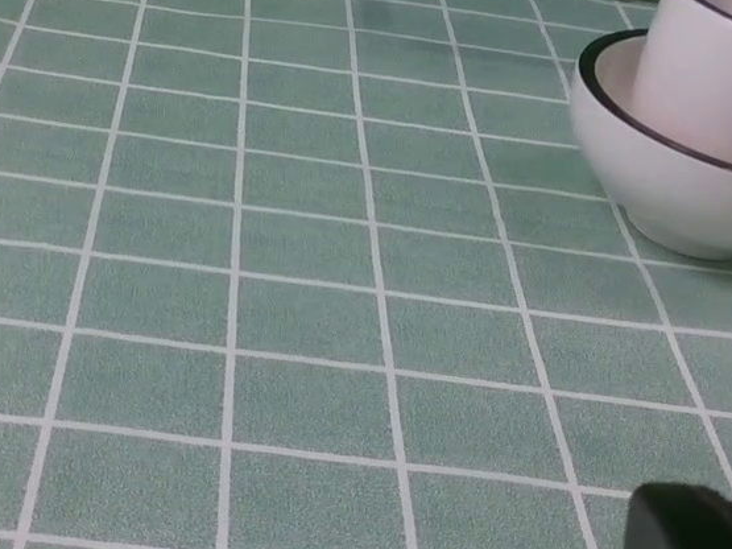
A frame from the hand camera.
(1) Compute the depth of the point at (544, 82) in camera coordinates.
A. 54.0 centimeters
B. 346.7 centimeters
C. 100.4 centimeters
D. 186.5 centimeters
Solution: A
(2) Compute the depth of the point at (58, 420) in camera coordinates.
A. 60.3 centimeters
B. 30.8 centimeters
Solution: B
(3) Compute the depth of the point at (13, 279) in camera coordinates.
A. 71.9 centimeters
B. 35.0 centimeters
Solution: B
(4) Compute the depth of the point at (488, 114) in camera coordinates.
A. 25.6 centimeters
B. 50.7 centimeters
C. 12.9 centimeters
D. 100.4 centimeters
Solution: B
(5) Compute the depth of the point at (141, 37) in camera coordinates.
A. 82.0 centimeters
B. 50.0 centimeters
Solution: B
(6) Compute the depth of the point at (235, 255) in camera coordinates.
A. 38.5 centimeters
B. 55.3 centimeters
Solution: A
